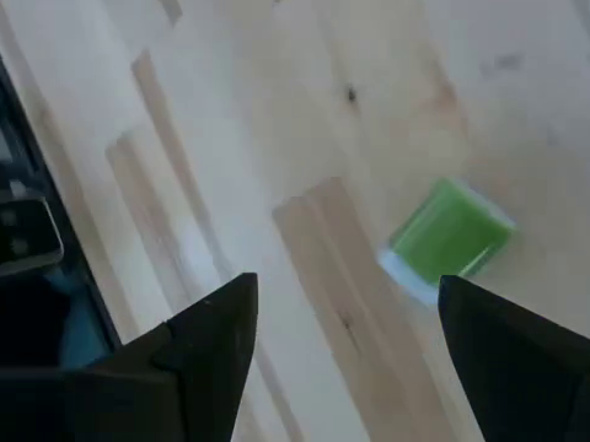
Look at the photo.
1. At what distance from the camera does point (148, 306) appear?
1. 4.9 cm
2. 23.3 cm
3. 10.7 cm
2
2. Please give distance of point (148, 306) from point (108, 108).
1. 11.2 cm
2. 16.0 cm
1
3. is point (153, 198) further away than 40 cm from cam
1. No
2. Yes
1
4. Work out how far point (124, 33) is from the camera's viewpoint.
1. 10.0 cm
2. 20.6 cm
2
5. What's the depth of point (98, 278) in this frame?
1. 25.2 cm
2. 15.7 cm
1
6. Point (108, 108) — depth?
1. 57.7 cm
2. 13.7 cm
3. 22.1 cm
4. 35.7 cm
3
